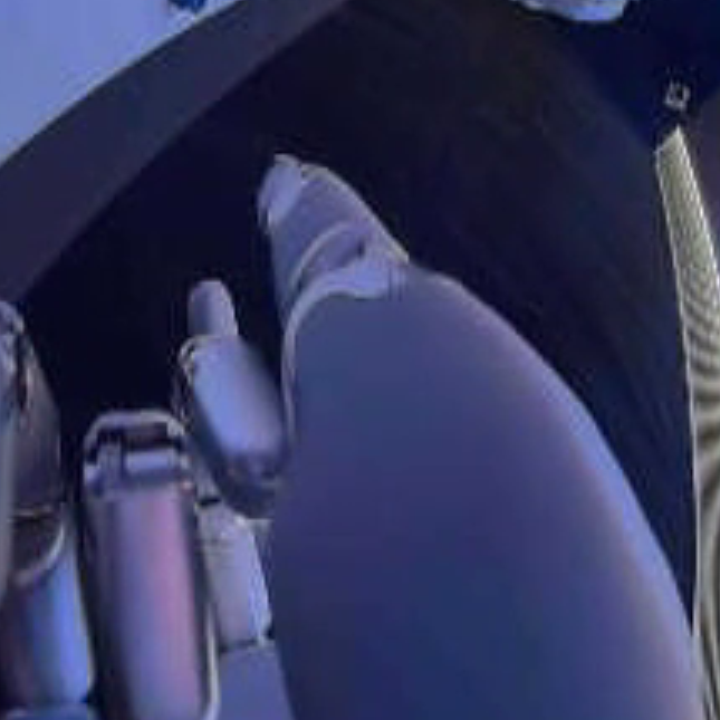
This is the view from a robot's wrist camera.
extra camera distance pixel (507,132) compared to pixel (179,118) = 1.09 m
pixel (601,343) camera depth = 1.32 m
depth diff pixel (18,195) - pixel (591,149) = -1.63 m
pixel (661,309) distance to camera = 1.66 m
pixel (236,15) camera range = 0.37 m
